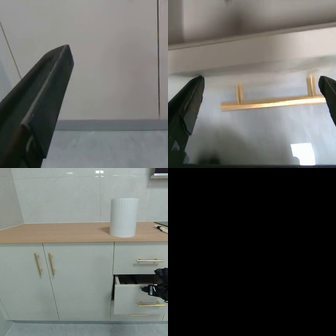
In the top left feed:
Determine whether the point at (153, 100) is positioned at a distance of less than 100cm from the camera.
yes
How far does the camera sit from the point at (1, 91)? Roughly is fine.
Roughly 79cm.
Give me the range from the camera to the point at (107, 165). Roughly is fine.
Depth: 90cm.
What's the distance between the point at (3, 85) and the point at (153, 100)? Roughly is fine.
roughly 43cm
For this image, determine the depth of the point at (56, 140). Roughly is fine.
Estimated at 100cm.
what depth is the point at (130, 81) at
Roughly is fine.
Looks like 76cm.
